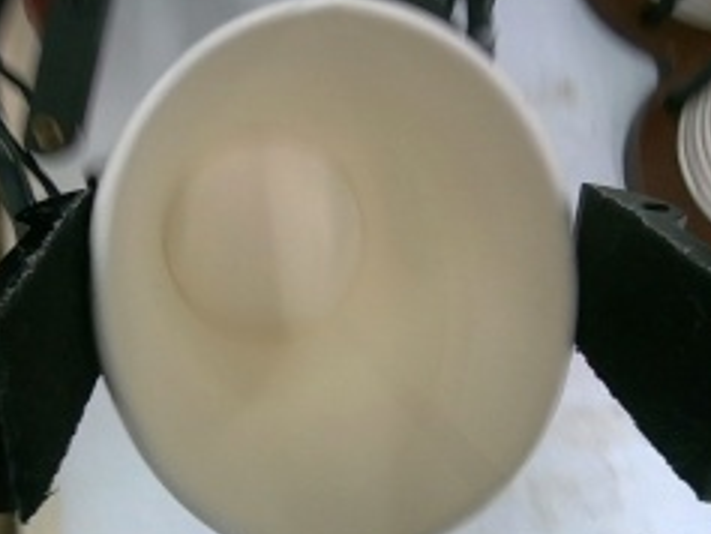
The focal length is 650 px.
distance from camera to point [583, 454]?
The z-distance from the camera to point [583, 454] is 24.0 cm.
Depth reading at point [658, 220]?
As far as I can tell, point [658, 220] is 9.5 cm from the camera.
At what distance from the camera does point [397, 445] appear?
From where the picture was taken, point [397, 445] is about 11.0 cm away.
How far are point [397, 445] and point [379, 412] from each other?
The distance separating point [397, 445] and point [379, 412] is roughly 0.9 cm.
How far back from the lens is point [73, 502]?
The depth of point [73, 502] is 21.0 cm.
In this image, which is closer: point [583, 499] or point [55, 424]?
Of point [583, 499] and point [55, 424], the lower depth value goes to point [55, 424].
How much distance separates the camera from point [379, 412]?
The camera sees point [379, 412] at a depth of 11.8 cm.
